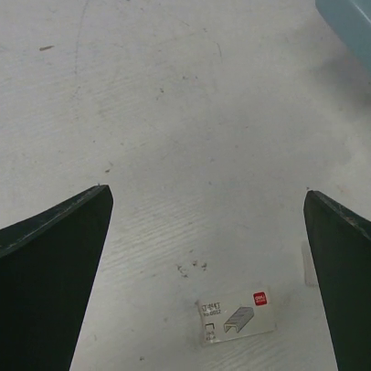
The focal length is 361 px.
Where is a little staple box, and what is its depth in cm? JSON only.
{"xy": [237, 321], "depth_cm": 24.5}
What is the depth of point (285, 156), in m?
0.308
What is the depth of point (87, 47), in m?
0.326
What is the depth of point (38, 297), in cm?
9.3
